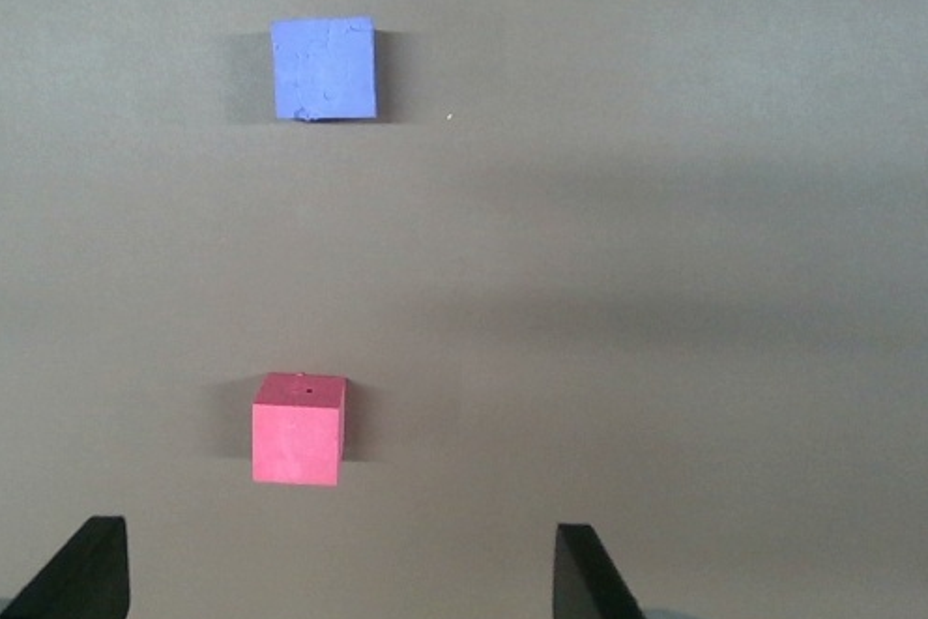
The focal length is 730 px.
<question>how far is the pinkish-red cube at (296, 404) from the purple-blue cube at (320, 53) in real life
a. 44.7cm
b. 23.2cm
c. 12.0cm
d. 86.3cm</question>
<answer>b</answer>
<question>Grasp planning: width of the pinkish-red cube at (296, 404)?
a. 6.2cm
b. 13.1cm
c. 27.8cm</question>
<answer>a</answer>
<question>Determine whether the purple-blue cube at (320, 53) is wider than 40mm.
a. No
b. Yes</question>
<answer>b</answer>
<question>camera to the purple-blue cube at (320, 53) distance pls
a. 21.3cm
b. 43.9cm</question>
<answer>b</answer>
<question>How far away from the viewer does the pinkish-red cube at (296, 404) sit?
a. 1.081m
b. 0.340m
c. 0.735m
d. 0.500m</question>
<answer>d</answer>
